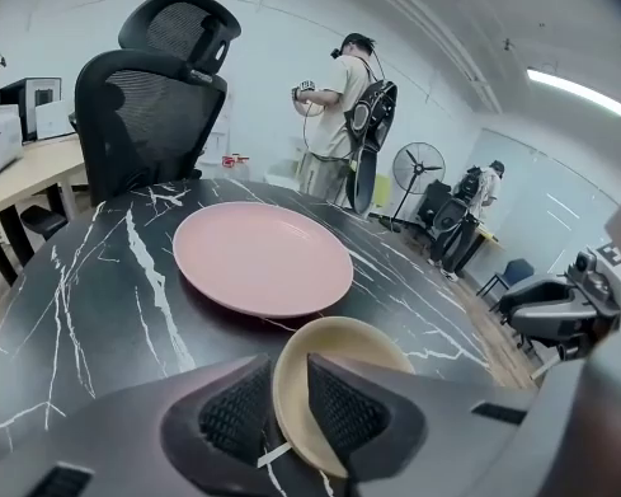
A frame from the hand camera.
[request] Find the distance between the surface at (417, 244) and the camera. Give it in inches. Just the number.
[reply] 118.6
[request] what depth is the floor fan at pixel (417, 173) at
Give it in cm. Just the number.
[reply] 271.4
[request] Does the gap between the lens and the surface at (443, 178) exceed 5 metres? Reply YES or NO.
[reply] NO.
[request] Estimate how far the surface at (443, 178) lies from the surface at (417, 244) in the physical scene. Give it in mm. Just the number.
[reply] 1480
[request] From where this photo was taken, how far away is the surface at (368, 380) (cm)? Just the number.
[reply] 6.3
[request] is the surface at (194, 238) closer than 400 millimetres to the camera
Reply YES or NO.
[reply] YES.
